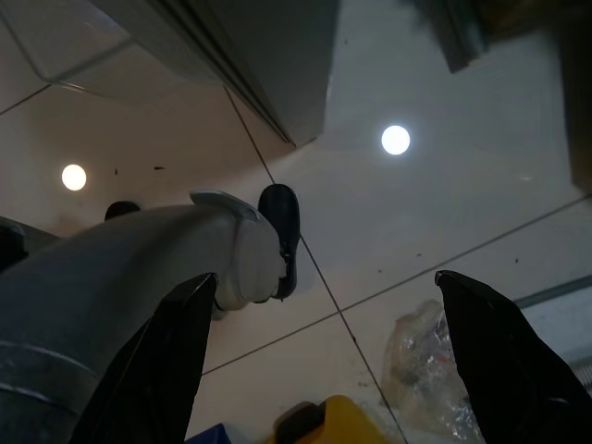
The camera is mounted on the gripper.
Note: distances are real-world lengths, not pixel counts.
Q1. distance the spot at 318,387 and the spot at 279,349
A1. 0.093 metres.

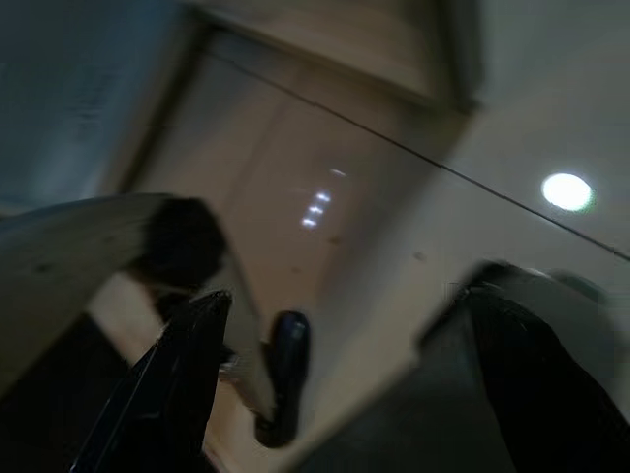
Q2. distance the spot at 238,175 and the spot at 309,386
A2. 0.409 metres.

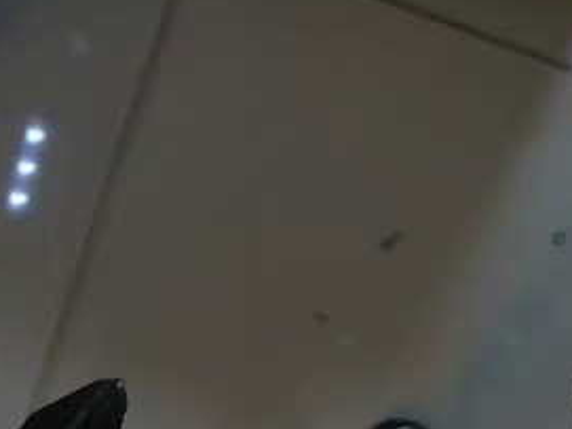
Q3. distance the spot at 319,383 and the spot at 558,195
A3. 0.233 metres.

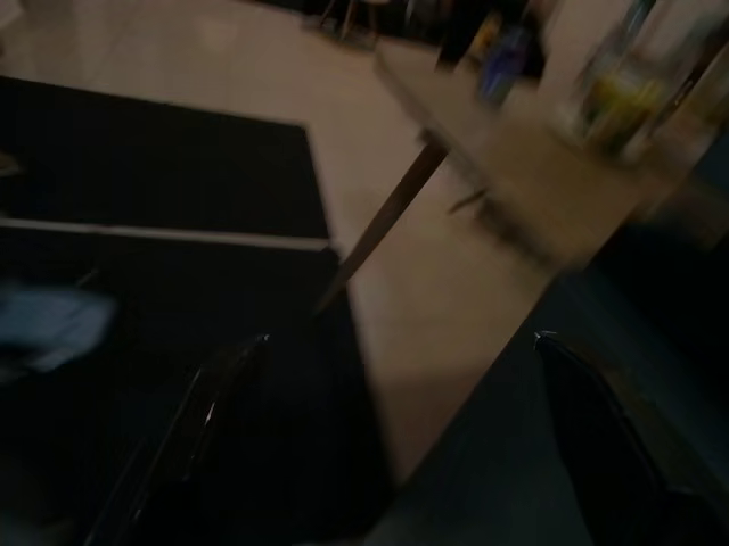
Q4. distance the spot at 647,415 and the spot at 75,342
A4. 0.994 metres.

